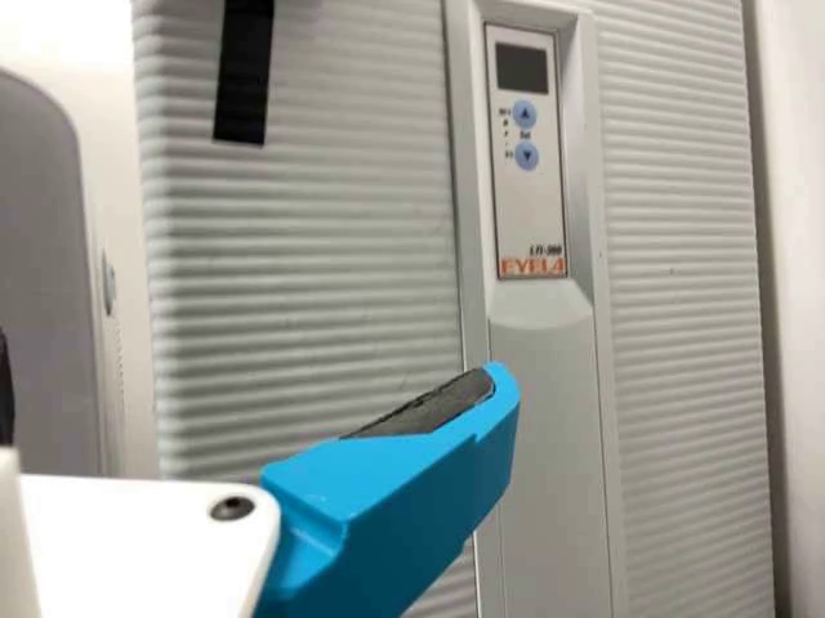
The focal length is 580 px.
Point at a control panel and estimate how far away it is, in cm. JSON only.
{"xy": [527, 213], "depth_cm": 20.7}
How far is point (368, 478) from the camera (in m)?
0.08
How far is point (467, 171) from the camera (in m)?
0.20
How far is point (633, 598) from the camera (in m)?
0.21
